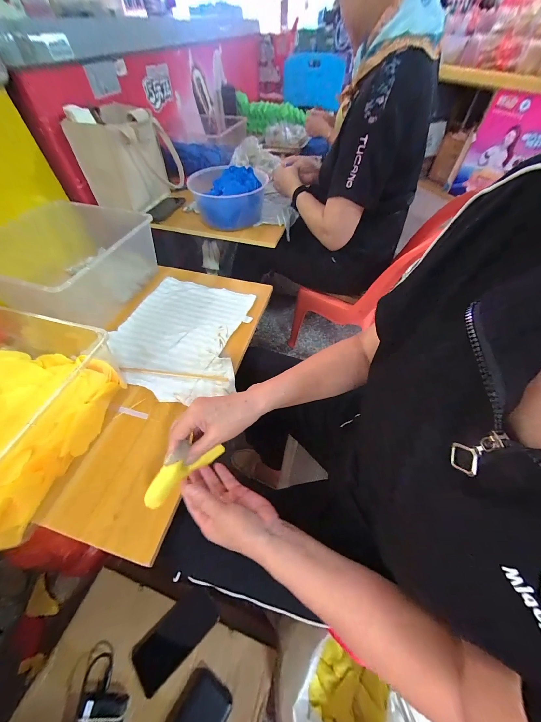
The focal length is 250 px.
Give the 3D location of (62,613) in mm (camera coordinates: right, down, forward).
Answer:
(-546, 664, 663)

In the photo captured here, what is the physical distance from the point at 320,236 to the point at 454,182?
2.241m

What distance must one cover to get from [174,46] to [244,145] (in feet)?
1.654

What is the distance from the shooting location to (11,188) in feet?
1.987

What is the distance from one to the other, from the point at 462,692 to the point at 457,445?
21.3cm

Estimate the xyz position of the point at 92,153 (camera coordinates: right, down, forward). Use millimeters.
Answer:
(-470, -548, 665)

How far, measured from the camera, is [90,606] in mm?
528

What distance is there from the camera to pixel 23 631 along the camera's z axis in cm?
64.0

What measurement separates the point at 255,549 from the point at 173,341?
410 millimetres

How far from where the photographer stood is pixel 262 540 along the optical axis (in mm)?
293

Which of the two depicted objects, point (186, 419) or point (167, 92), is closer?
point (186, 419)

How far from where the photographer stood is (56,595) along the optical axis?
67.7cm

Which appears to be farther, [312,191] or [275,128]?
[275,128]

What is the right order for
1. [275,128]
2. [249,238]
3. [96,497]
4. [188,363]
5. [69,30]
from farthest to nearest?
1. [275,128]
2. [69,30]
3. [249,238]
4. [188,363]
5. [96,497]

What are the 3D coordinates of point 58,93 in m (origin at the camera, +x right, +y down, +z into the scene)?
(-0.549, -0.691, 0.652)

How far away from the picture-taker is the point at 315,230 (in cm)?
67.6

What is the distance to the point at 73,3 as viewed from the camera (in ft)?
2.226

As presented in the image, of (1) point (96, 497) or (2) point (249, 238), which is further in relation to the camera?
(2) point (249, 238)

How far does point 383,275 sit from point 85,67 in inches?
40.85

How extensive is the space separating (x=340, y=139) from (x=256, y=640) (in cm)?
106.4

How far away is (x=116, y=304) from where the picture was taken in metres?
0.608

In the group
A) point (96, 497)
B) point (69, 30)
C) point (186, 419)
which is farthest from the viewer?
point (69, 30)

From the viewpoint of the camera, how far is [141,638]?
509 millimetres
